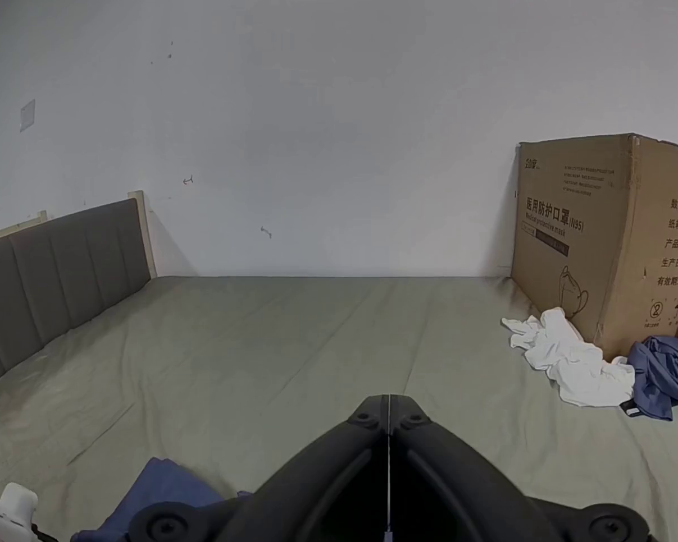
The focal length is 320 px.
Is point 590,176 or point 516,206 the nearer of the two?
point 590,176

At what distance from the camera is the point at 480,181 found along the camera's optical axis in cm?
101.5

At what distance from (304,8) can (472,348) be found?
124.4cm

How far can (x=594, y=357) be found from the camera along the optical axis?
477mm

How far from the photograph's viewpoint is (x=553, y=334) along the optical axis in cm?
59.5

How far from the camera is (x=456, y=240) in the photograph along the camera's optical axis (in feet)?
3.606

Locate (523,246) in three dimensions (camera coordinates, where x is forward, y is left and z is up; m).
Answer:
(0.958, -0.622, 0.086)

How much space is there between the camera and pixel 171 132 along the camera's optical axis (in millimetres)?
1148

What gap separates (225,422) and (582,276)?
0.794 metres

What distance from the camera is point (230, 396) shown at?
1.860ft

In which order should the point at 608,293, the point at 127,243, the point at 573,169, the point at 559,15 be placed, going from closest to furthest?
1. the point at 608,293
2. the point at 573,169
3. the point at 559,15
4. the point at 127,243

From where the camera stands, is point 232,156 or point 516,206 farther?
point 232,156

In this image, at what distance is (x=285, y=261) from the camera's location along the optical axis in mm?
1237

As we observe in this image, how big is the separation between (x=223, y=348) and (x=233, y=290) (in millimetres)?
393

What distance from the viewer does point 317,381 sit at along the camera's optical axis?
603 mm

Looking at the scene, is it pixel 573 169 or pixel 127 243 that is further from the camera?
pixel 127 243

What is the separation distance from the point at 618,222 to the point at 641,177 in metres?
0.101

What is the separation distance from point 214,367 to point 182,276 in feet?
2.587

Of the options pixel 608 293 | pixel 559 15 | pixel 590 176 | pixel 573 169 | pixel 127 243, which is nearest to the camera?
pixel 608 293

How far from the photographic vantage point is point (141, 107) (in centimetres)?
112.9

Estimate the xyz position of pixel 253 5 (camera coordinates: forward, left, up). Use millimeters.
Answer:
(932, 374, 1004)

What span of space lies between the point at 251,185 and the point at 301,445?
3.165ft

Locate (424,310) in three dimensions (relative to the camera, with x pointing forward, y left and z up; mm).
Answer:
(870, -240, -112)
